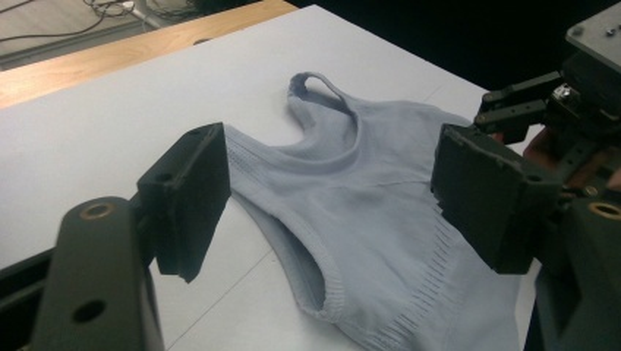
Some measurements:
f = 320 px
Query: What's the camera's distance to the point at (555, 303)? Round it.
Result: 3 inches
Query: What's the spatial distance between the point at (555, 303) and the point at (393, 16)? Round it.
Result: 43 inches
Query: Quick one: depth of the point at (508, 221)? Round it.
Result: 3 inches
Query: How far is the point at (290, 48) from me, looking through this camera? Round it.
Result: 19 inches
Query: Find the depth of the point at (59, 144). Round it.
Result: 12 inches
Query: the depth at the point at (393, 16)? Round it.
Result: 39 inches
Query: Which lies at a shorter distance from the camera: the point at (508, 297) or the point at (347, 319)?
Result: the point at (347, 319)
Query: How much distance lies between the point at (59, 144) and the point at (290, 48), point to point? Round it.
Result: 13 inches
